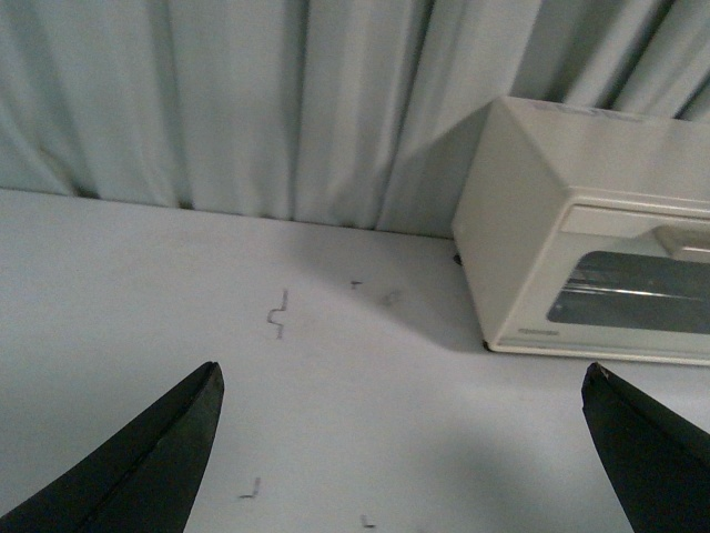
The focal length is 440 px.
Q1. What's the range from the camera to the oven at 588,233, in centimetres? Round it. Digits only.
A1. 33

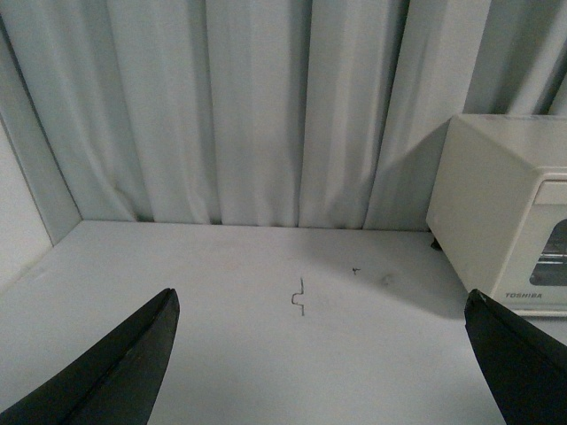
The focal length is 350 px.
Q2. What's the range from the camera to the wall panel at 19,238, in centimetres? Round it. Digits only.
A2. 48

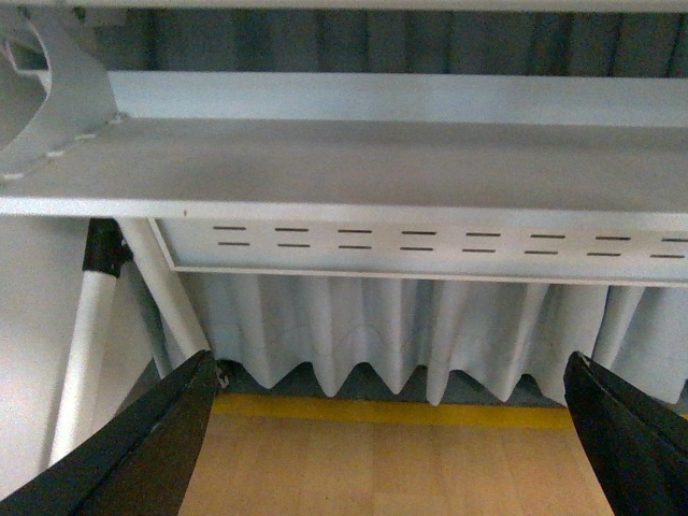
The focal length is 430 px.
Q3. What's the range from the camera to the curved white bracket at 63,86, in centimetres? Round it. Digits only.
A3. 44

